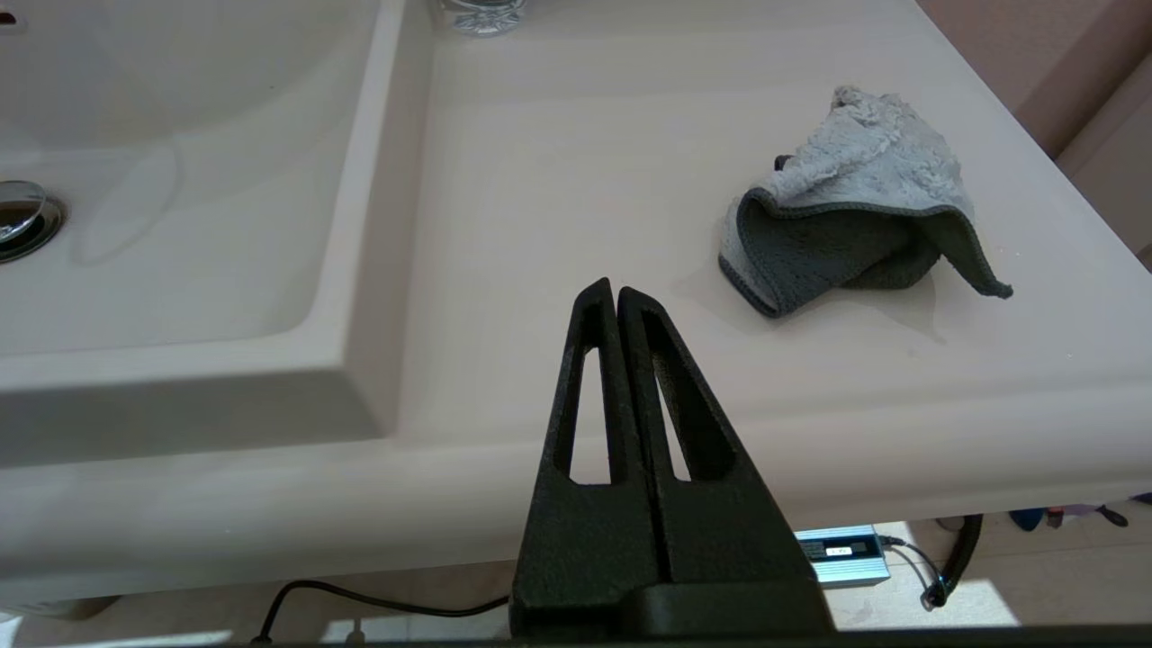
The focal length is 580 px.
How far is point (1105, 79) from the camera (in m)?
0.572
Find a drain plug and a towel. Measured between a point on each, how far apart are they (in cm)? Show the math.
Drain plug: pixel (30, 210), depth: about 37.7 cm
Towel: pixel (850, 221), depth: about 25.6 cm
Offset in the image plane: about 48.4 cm
Depth offset = 37.7 - 25.6 = 12.1 cm
Straight-line distance = sqrt(offset in the image plane^2 + depth offset^2) = sqrt(48.4^2 + 12.1^2) = 49.9 cm
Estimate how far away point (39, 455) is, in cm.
22.7
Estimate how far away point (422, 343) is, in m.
0.264
